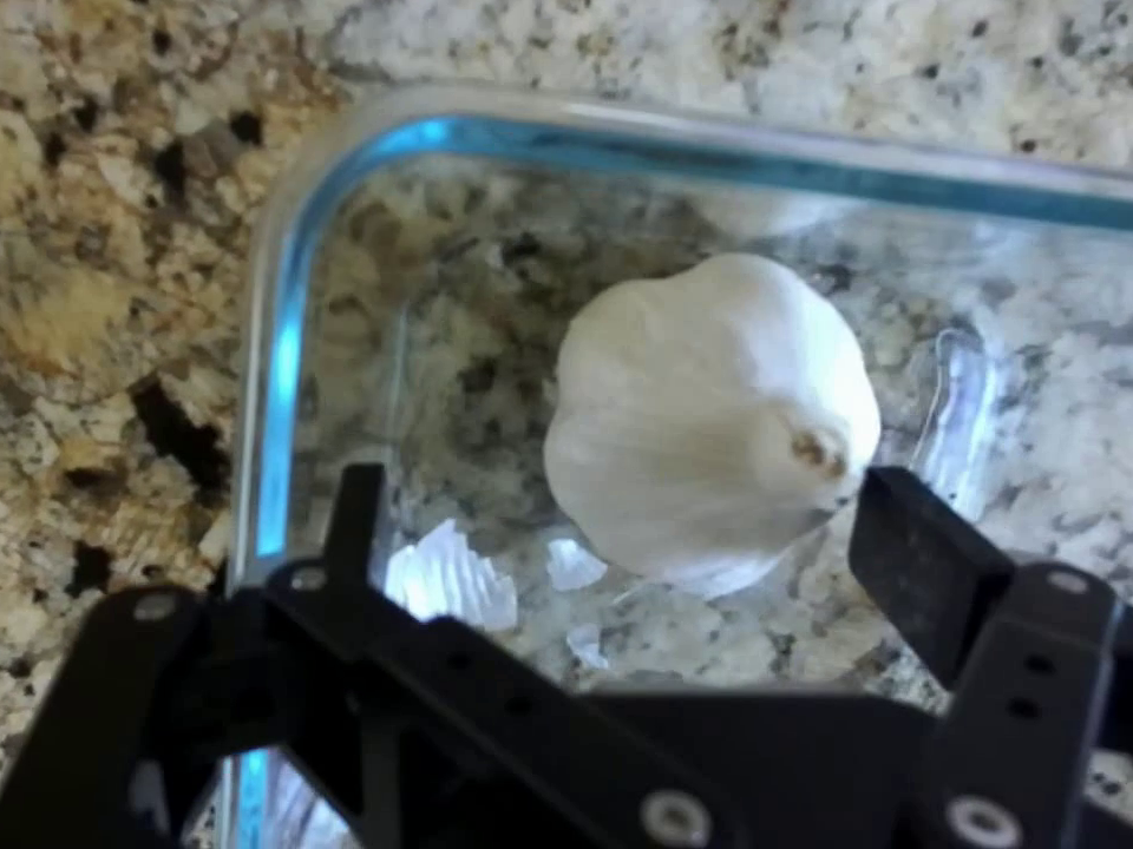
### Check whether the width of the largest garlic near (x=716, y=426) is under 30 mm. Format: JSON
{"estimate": false}

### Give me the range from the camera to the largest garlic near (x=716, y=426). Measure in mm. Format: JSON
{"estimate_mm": 154}

